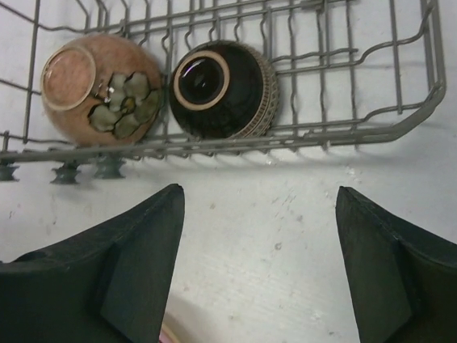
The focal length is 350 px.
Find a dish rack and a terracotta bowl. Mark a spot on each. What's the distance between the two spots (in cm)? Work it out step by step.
Dish rack: pixel (358, 61), depth ≈ 33.9 cm
Terracotta bowl: pixel (101, 82), depth ≈ 33.4 cm
Difference in the image plane ≈ 24.8 cm
Depth difference = 33.9 - 33.4 = 0.5 cm
Straight-line distance = √(difference in the image plane² + depth difference²) = √(24.8² + 0.5²) = 24.8 cm
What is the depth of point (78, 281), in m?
0.06
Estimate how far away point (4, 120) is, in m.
0.45
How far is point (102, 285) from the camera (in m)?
0.07
